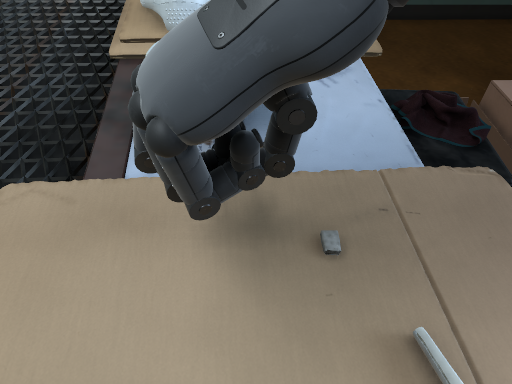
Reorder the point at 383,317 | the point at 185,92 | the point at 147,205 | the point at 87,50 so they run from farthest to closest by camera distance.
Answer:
the point at 87,50 > the point at 147,205 > the point at 383,317 > the point at 185,92

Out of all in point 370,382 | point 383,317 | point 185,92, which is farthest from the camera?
point 383,317

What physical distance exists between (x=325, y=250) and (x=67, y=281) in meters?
0.16

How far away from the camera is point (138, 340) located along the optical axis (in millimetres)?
215

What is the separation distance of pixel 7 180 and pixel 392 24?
250.2 cm

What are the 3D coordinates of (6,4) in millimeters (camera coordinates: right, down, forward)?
(-369, -277, 592)

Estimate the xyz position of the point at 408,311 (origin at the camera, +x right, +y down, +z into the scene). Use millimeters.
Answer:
(89, 69, 233)

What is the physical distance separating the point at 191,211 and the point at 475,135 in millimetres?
815

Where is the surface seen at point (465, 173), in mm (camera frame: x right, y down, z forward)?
(168, -15, 322)

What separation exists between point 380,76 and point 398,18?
0.75 m

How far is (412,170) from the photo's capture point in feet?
1.05

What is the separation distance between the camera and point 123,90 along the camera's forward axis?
40.3 centimetres

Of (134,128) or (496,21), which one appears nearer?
(134,128)

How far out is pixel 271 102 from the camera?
0.21 metres

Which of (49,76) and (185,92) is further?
(49,76)

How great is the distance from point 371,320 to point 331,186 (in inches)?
4.30

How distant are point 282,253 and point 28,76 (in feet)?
1.22

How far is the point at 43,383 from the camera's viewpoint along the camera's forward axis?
19.8 cm

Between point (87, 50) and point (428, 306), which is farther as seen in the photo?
point (87, 50)

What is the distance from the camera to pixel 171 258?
0.830ft

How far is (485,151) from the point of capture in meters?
0.82

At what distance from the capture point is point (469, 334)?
0.22m

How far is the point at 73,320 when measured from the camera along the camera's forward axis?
0.22 meters
